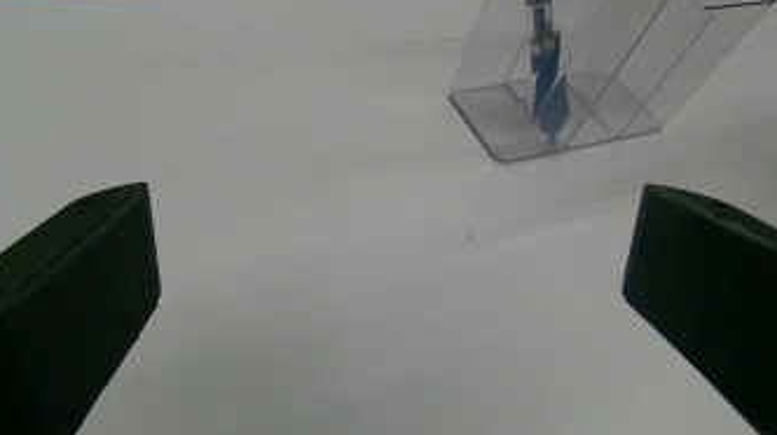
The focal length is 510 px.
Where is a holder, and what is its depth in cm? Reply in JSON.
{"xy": [612, 47], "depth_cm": 22.0}
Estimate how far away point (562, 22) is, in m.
0.21
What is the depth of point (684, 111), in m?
0.33
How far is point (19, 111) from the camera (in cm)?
23.5
